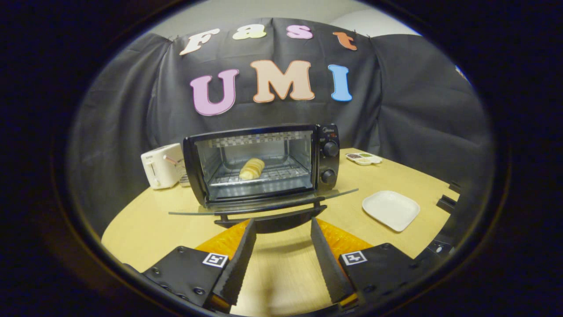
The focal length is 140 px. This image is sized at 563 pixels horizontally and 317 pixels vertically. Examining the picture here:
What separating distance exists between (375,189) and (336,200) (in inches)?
5.78

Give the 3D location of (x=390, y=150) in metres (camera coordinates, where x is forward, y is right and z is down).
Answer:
(0.921, 0.847, -0.126)

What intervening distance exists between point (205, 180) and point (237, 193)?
0.080 meters

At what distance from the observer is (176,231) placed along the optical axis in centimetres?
20.7

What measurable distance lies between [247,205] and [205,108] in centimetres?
65.8

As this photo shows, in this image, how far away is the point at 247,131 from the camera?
25.3 centimetres

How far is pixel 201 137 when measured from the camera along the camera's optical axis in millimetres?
228

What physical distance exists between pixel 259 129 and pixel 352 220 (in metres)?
0.279

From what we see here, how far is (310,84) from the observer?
0.723 meters

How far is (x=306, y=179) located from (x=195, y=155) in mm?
258

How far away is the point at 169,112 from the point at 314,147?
842 millimetres

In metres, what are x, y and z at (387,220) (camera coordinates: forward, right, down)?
(0.220, 0.214, 0.135)

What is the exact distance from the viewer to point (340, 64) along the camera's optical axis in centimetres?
68.3

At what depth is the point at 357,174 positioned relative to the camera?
491 millimetres

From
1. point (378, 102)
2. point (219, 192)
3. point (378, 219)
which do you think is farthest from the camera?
point (378, 102)

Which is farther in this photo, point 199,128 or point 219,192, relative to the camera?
point 199,128

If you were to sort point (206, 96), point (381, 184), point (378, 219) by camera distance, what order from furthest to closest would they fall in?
point (206, 96) > point (381, 184) > point (378, 219)

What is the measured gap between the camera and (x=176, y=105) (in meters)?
0.583

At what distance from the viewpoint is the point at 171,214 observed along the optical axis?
0.256 meters

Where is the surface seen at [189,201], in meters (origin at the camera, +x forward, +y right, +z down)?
(0.325, -0.263, 0.120)

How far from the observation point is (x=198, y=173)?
0.253m

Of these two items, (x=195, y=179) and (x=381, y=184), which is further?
(x=381, y=184)

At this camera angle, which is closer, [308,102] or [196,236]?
[196,236]
